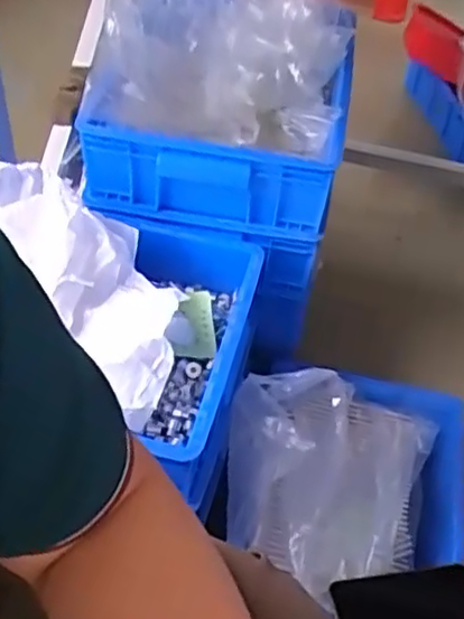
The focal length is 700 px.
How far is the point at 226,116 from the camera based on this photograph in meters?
0.814

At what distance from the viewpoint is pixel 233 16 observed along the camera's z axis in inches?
36.27

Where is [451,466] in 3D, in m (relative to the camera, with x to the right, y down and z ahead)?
(0.285, 0.204, 0.903)

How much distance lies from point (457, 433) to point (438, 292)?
19.09 inches

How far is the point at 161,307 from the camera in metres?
0.707

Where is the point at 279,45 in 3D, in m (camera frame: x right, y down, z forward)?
(0.058, -0.322, 0.860)

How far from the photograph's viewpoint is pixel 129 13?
0.864m

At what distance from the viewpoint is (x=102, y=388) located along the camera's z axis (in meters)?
0.362

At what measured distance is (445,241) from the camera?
1280 millimetres

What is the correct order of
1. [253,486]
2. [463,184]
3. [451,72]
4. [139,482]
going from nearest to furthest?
[139,482]
[253,486]
[463,184]
[451,72]

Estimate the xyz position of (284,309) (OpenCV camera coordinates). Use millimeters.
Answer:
(67, 0, 901)

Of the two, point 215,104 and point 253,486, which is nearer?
point 253,486

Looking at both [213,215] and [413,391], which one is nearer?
[213,215]

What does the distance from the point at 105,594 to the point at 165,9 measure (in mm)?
778

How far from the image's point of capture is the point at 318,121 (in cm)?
82.0

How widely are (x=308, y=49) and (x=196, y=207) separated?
0.238m

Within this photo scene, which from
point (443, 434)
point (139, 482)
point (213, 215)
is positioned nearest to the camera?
point (139, 482)

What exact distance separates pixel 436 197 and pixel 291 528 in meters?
0.711

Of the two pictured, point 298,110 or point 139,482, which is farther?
point 298,110

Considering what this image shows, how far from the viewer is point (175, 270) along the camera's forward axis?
0.855m

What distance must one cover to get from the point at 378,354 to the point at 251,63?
2.595 ft

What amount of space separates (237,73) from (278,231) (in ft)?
0.641

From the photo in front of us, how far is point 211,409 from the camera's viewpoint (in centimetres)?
67.0
